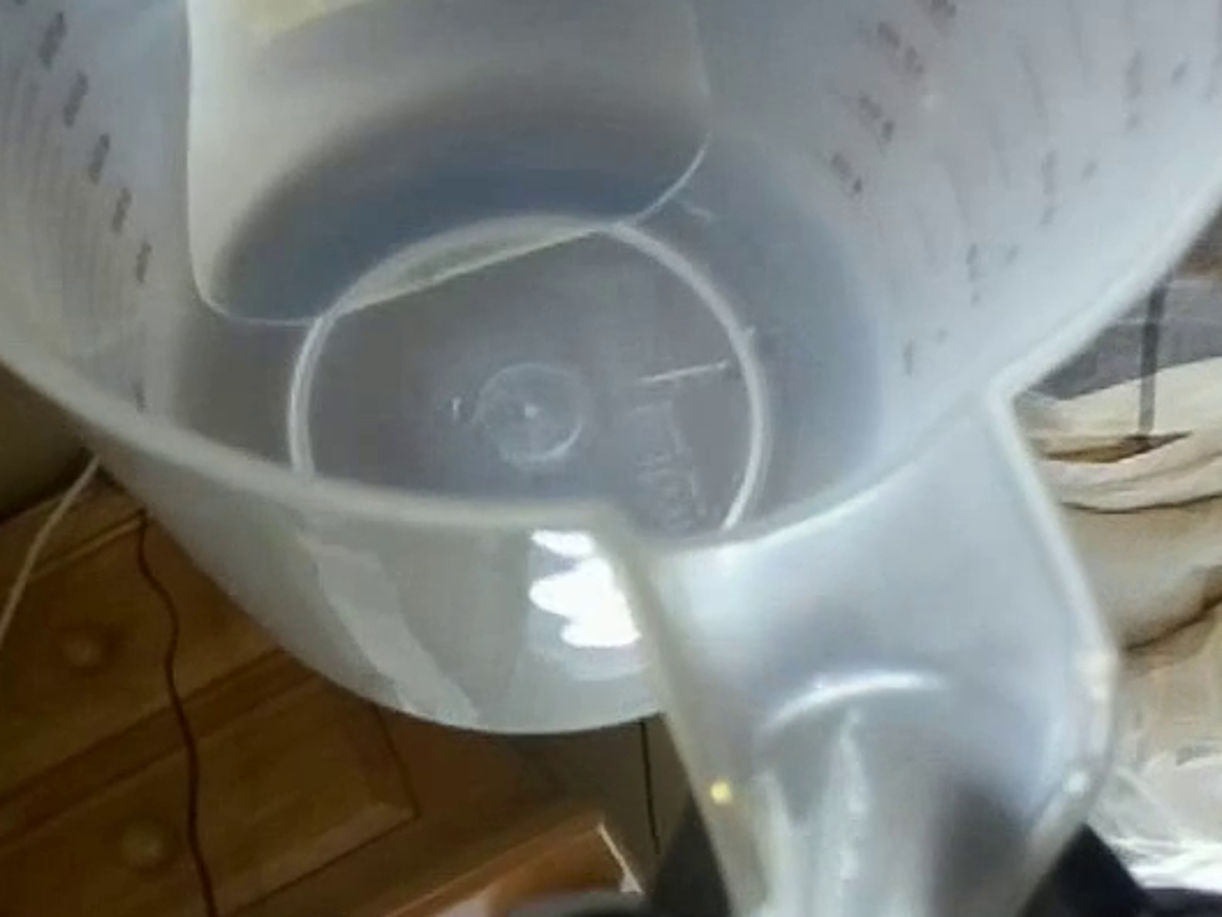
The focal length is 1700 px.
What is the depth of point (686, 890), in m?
0.138
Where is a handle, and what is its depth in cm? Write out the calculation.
Location: (878, 640)
Opposite edges: (719, 850), (1109, 698)
Size in pixels = sqrt((1109 - 719)^2 + (850 - 698)^2) = 419 px
Actual size: about 3.6 cm
Distance = focal length * actual size / size in pixels = 1700 * 3.6 / 419 = 14.6 cm
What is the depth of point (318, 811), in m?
1.387
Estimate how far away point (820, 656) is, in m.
0.146
